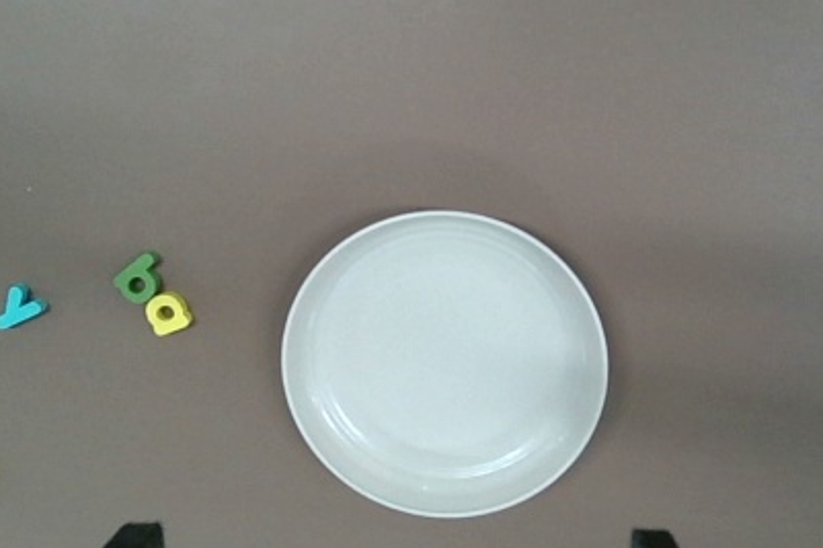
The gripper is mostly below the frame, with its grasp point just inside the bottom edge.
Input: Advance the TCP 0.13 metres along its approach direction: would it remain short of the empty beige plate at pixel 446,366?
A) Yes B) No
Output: A
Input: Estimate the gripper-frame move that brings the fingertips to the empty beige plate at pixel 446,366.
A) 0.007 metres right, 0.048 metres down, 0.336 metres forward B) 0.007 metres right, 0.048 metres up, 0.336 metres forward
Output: A
